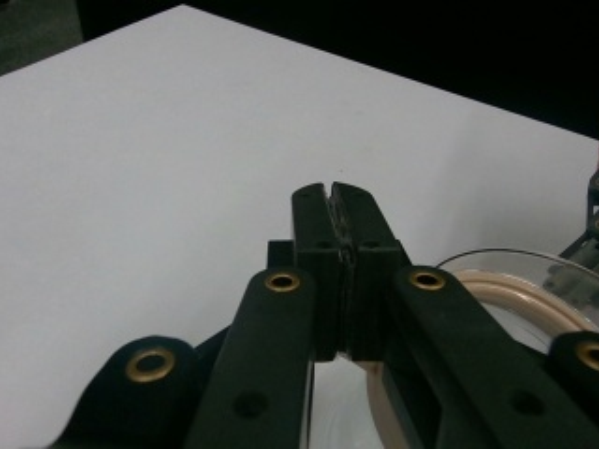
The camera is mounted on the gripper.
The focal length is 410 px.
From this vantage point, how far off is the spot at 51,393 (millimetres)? It's roughly 181 millimetres from the lens.
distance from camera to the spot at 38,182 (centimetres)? Its depth is about 27.1 centimetres.
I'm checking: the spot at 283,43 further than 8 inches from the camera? yes
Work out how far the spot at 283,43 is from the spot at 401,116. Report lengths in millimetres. Somewhere around 183 millimetres.
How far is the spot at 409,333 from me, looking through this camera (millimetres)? Its depth is about 69 millimetres.
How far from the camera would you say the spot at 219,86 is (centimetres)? 39.3 centimetres, roughly.
